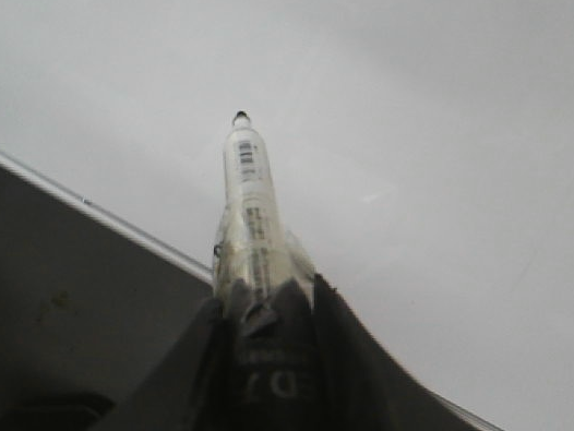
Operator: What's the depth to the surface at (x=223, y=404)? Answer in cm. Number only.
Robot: 7.5
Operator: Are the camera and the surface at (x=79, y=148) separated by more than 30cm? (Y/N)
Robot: Y
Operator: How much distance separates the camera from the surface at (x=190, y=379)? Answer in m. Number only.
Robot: 0.081
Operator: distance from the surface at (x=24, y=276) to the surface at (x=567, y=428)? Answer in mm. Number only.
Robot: 1132
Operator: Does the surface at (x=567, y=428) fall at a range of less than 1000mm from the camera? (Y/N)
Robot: Y
